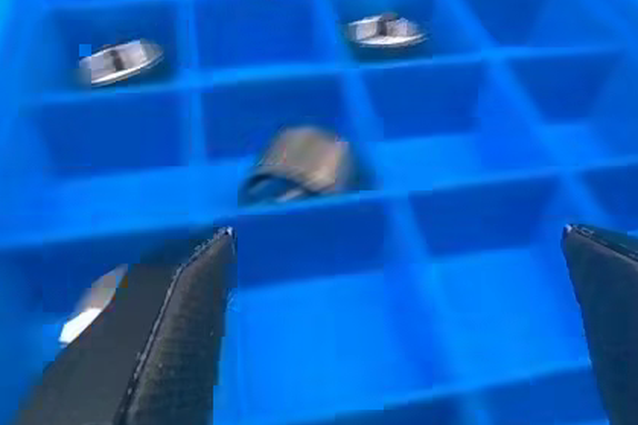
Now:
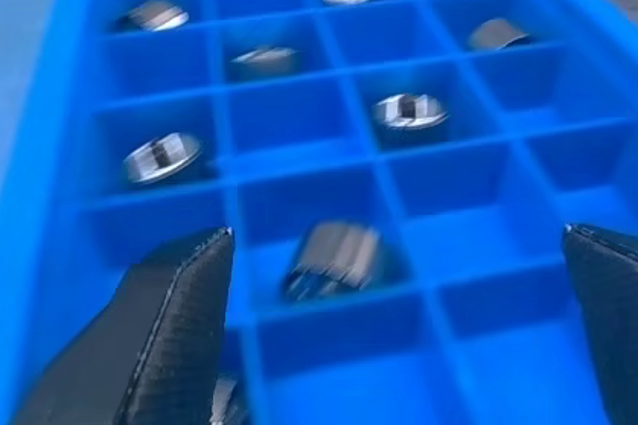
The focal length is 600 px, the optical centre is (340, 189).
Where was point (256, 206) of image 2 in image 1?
[218, 113]
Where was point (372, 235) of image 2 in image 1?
[340, 143]
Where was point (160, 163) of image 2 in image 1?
[117, 66]
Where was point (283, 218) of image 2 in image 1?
[247, 128]
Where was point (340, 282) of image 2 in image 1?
[305, 188]
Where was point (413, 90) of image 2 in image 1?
[391, 10]
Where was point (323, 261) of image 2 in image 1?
[287, 165]
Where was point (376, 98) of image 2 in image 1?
[352, 17]
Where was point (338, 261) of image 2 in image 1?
[304, 166]
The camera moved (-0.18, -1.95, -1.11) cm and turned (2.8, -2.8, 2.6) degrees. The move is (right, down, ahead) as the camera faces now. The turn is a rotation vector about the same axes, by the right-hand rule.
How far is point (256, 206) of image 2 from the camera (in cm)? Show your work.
In image 1: (218, 113)
Lens distortion: small
Corrected for the turn = (218, 113) rotated by (-2.8, 2.8, -2.6) degrees = (246, 148)
Shift in y = 148 - 206 = -58 px
Pixels from centre = 148 - 189 = -41 px
Depth = (focal length * move down - pixels from centre * move ahead) / shift = (600 * (-1.95) - (-41) * (-1.11)) / (-58) = (-1170 - 45.51) / (-58) = -1215.51 / (-58) = 21.0 cm
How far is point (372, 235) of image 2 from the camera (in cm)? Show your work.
In image 1: (340, 143)
Lens distortion: small
Corrected for the turn = (340, 143) rotated by (-2.8, 2.8, -2.6) degrees = (368, 172)
Shift in y = 172 - 235 = -63 px
Pixels from centre = 172 - 189 = -17 px
Depth = (focal length * move down - pixels from centre * move ahead) / shift = (600 * (-1.95) - (-17) * (-1.11)) / (-63) = (-1170 - 18.87) / (-63) = -1188.87 / (-63) = 18.9 cm
